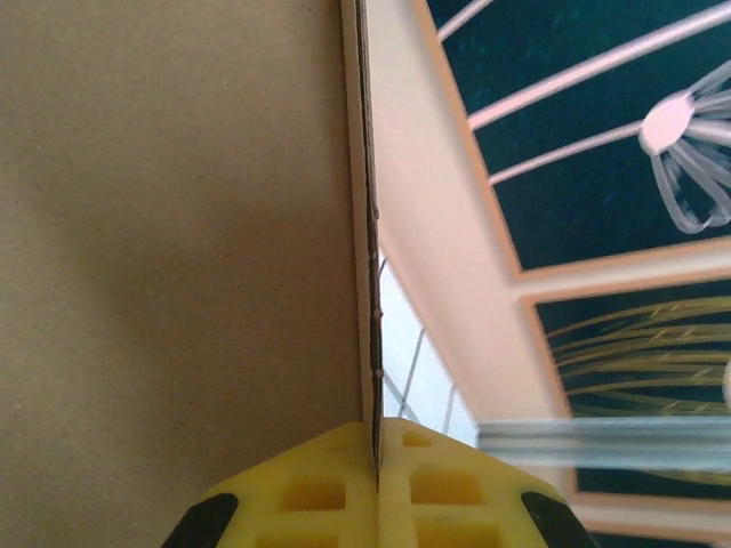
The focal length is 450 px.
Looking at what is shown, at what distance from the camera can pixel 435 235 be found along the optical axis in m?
0.449

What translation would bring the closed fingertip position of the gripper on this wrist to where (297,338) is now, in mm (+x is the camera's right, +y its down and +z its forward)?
(-22, -17, 39)

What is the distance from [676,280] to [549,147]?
179 mm

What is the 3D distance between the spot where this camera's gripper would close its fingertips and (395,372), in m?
0.338

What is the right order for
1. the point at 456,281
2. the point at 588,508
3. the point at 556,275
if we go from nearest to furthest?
the point at 556,275
the point at 456,281
the point at 588,508

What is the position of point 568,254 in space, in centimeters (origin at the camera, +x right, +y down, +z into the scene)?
(19.2, -2.3, 42.4)

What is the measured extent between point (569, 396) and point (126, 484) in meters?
0.532

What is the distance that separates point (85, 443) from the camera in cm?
14.0

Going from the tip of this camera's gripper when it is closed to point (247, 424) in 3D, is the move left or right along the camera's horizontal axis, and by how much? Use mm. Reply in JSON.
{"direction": "left", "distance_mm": 37}

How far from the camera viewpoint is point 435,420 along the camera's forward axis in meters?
0.484

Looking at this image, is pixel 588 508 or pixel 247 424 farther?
pixel 588 508

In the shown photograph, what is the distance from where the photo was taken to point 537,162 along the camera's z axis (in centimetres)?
37.6

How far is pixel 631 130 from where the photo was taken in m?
0.339

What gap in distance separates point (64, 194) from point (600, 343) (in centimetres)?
50.0

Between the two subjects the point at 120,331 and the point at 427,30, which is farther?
the point at 427,30

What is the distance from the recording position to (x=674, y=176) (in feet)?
1.154

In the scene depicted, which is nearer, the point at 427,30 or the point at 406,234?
the point at 427,30

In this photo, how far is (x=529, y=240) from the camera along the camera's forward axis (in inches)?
16.77

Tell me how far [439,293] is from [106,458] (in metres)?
0.393

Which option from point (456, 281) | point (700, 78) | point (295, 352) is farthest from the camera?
point (456, 281)

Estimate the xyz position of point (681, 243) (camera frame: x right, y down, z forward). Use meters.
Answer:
(0.273, -0.030, 0.386)

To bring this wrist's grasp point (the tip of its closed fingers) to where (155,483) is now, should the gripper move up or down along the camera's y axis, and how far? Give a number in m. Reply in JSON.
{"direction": "down", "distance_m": 0.030}

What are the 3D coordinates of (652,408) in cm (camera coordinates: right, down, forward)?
(33.9, 15.2, 52.6)

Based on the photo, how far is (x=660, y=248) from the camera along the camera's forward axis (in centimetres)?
39.4

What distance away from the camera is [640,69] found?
312 mm

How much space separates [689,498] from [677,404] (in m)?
0.100

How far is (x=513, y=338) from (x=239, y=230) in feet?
1.437
